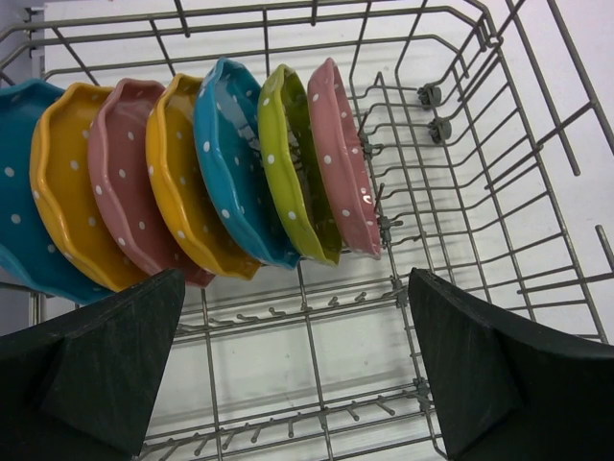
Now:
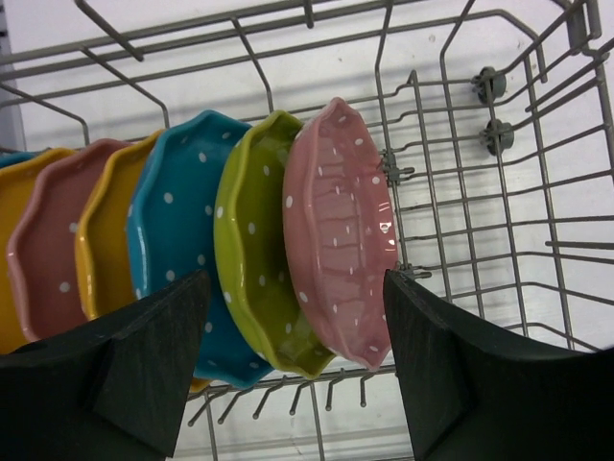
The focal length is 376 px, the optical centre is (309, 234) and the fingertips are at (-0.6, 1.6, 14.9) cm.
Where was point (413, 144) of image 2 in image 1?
[381, 125]
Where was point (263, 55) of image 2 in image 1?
[274, 51]
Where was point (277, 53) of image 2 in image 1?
[283, 52]
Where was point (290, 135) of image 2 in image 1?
[297, 98]
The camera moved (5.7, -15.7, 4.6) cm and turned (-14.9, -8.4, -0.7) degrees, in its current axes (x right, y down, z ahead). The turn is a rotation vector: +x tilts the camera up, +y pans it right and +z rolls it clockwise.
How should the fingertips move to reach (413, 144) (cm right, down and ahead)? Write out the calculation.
Same point in image 1: (381, 125)
Lens distortion: small
Without the rotation = (381, 125) rotated by (14.9, 8.4, 0.7) degrees = (456, 1)
Disparity in y = 1 − 144 = -143 px
Pixels from centre = 1 − 234 = -233 px
Depth = (focal length × move down − pixels from centre × move ahead) / disparity = (376 × (-15.7) − (-233) × 4.6) / (-143) = (-5903.2 − (-1071.8)) / (-143) = -4831.4 / (-143) = 33.8 cm
Right of the camera = (x − centre x) × depth / focal length = (413 − 309) × 33.8 / 376 = 9.3 cm
Down from the camera = (y − centre y) × depth / focal length = (144 − 234) × 33.8 / 376 = -8.1 cm
From the fingertips = (right, down, depth) − fingertips = (9.3, -8.1, 33.8) − (-0.6, 1.6, 14.9) = (9.9, -9.7, 18.9) cm
Between the fingers? no
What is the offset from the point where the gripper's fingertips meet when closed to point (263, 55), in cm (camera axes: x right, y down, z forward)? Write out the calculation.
Same point in image 1: (274, 51)
Lens distortion: small
Without the rotation = (274, 51) rotated by (14.9, 8.4, 0.7) degrees = (332, -91)
Disparity in y = -91 − 55 = -146 px
Pixels from centre = -91 − 234 = -325 px
Depth = (focal length × move down − pixels from centre × move ahead) / disparity = (376 × (-15.7) − (-325) × 4.6) / (-146) = (-5903.2 − (-1495)) / (-146) = -4408.2 / (-146) = 30.2 cm
Right of the camera ≈ -3.8 cm
Down from the camera ≈ -14.5 cm
From the fingertips = (right, down, depth) − fingertips = (-3.8, -14.5, 30.2) − (-0.6, 1.6, 14.9) = (-3.2, -16.1, 15.3) cm
Between the fingers? no
